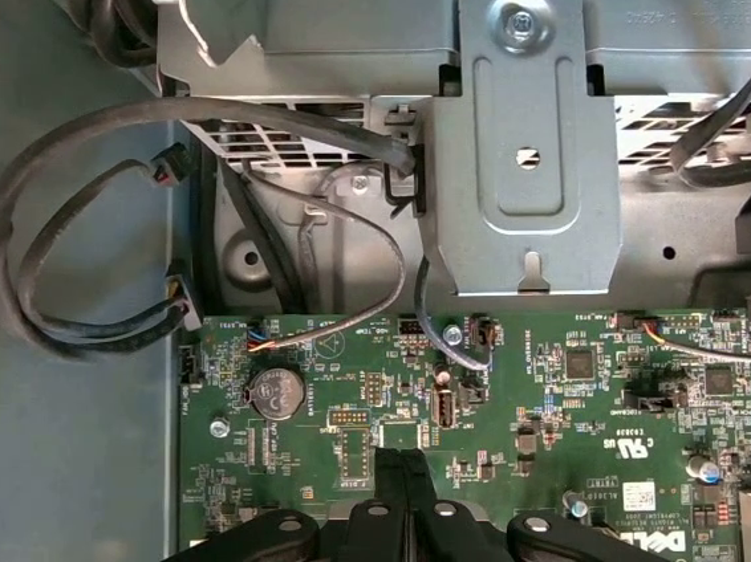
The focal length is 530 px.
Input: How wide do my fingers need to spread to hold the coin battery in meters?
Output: 0.021 metres
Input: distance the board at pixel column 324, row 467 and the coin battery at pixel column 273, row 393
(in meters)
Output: 0.037 metres
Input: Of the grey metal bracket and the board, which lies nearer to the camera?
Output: the grey metal bracket
